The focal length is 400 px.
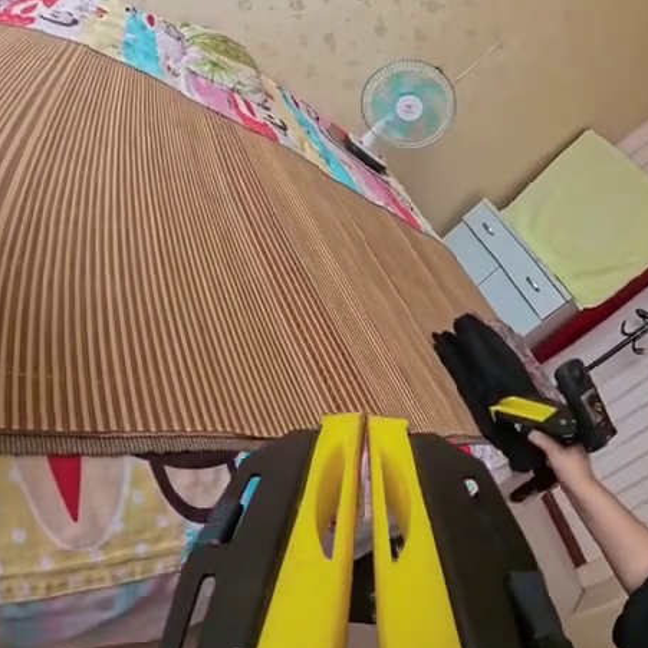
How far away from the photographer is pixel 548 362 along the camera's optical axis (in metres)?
2.47

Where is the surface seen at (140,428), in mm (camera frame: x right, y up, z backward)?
(-131, -67, -263)

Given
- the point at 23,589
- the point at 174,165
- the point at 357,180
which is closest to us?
the point at 23,589

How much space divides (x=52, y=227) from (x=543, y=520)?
9.895 feet

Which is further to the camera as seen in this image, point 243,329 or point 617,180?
point 617,180

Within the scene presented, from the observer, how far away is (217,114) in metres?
0.96

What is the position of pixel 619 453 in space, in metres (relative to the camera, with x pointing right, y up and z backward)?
(1.938, -0.749, -2.092)

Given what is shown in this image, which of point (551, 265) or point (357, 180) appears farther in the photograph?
point (551, 265)

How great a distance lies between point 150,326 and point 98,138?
0.36 m

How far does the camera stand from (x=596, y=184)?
2.25m

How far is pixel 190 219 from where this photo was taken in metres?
0.53

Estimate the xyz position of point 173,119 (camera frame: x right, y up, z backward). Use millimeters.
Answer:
(-298, 413, -745)

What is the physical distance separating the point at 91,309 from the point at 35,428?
12.5cm

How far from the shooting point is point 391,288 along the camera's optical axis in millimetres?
858

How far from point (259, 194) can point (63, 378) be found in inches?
22.61

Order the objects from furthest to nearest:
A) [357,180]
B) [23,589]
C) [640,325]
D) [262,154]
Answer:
[640,325] > [357,180] > [262,154] > [23,589]

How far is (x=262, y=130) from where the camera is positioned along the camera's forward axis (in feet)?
3.59

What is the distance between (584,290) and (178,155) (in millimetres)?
2369

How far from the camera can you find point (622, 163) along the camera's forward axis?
215.6cm

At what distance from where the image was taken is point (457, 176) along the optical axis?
2.44 meters

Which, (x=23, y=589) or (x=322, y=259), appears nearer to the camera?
(x=23, y=589)

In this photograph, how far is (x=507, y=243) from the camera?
95.50 inches

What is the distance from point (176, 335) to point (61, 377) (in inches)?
4.70
